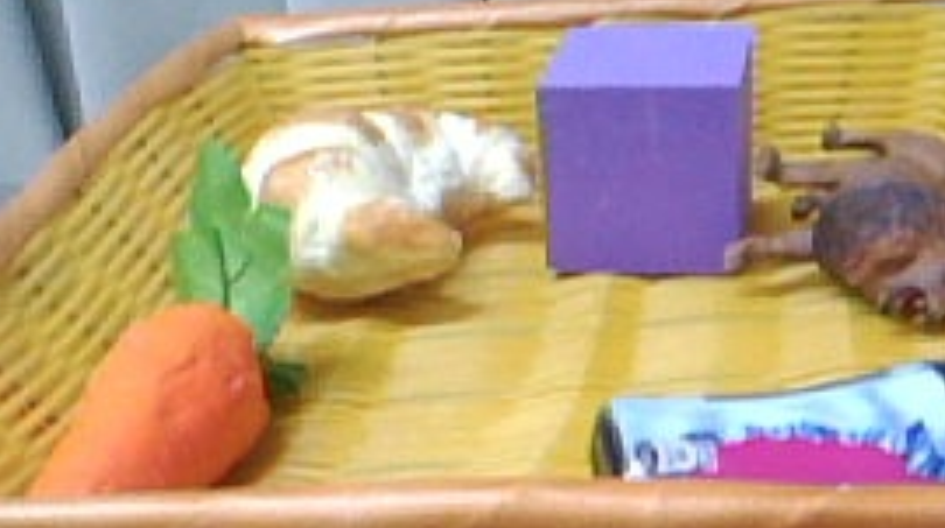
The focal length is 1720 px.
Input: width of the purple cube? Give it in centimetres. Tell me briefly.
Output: Around 6.0 cm across.
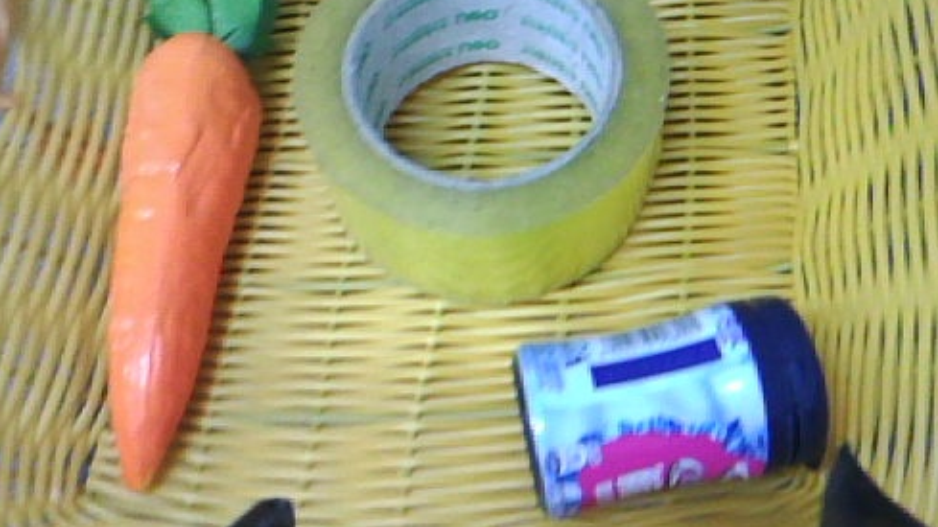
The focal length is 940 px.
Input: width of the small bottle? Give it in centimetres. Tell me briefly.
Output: Around 4.3 cm across.
